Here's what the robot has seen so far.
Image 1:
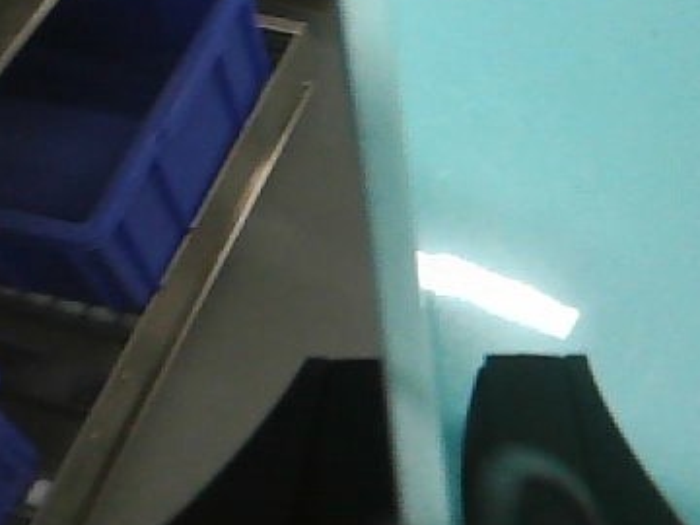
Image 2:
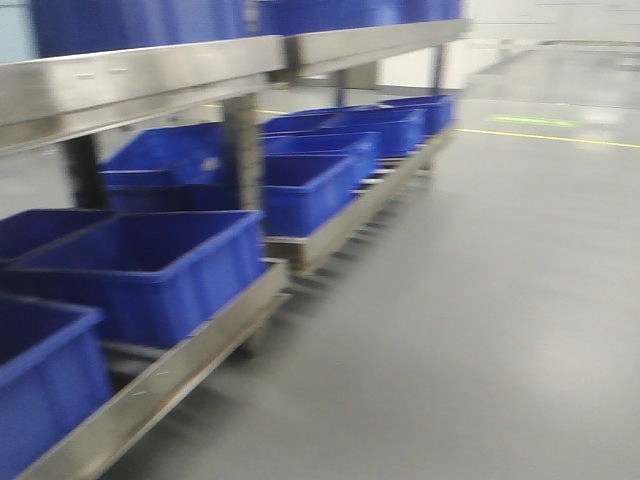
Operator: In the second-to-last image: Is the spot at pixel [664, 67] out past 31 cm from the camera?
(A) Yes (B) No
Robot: (B)
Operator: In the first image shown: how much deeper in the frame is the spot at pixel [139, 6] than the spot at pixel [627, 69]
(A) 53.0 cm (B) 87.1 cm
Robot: (B)
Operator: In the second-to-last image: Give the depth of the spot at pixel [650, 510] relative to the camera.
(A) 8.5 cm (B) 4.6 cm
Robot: (A)
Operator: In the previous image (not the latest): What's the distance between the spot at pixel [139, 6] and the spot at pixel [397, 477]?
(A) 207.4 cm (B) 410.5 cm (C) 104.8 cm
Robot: (C)
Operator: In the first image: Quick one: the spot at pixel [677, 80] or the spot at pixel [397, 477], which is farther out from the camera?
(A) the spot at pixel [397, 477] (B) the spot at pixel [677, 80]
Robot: (B)
